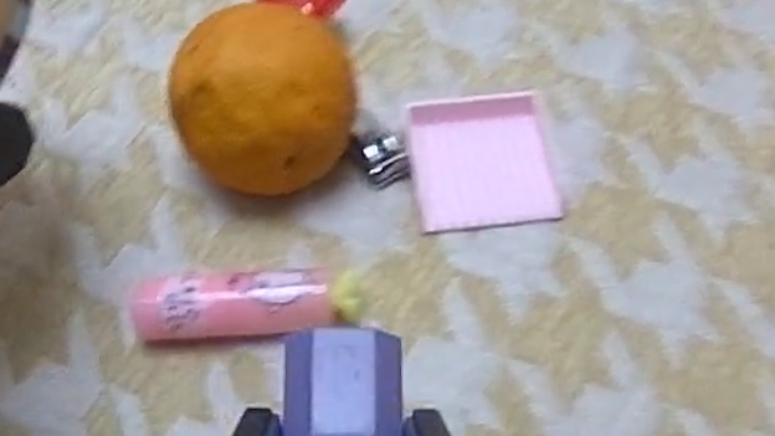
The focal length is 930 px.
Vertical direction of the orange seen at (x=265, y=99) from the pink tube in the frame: up
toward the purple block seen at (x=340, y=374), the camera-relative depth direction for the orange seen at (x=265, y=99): closer
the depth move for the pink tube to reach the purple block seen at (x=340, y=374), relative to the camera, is closer
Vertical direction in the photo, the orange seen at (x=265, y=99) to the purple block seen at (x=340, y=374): down.
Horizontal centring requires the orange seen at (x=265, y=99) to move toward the right.
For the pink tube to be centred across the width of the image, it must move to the right.
